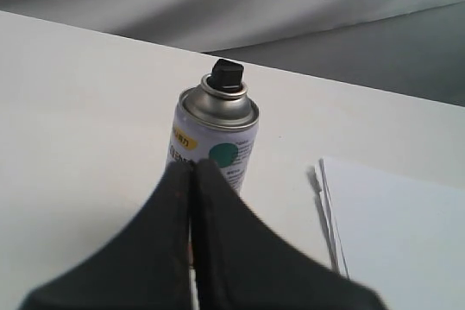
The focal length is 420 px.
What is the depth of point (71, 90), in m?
0.539
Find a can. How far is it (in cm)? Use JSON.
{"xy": [215, 127], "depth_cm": 27.2}
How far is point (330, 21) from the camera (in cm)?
94.2
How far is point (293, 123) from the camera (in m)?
0.549
